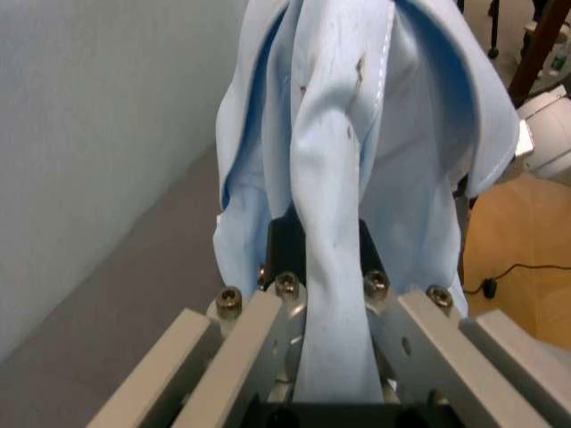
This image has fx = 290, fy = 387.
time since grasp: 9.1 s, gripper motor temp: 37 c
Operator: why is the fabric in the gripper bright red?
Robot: it's not red, the fabric is light blue.
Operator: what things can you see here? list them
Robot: a light blue cloth, gripper fingers with metal bolts, a pale wall, a grey surface, a black cable and part of a white object on the right.
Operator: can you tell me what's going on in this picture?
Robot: a gripper is up close to a piece of light blue fabric that's bunched up between its fingers, with a pale wall on the left and an orange-brown floor on the right.
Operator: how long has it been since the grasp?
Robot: 9.1 s
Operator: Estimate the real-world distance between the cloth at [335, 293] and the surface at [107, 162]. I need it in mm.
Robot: 589
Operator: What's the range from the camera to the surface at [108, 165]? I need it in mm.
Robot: 555
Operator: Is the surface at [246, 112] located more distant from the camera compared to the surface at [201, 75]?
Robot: no
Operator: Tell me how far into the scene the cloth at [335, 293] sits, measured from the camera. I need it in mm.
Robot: 91
